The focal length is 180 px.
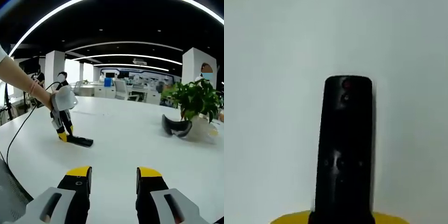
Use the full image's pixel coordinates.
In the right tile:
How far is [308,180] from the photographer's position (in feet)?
0.429

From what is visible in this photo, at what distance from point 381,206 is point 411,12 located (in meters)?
0.213

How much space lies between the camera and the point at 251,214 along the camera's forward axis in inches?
4.85

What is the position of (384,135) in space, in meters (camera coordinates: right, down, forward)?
(0.038, 0.019, 0.138)

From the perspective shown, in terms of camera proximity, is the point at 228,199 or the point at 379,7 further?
the point at 379,7

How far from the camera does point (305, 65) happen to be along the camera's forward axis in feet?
0.538

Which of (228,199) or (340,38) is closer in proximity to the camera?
(228,199)

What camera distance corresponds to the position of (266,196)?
0.420 feet

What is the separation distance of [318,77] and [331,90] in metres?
0.030

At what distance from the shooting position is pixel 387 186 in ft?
0.411

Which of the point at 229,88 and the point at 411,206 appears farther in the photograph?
the point at 229,88

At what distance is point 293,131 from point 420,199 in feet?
0.383

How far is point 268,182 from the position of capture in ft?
0.432

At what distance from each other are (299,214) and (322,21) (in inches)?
7.26

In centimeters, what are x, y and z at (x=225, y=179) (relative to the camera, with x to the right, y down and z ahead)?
(-10.2, 5.9, 13.4)

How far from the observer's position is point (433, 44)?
0.166 m

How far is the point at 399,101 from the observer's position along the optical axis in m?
0.147
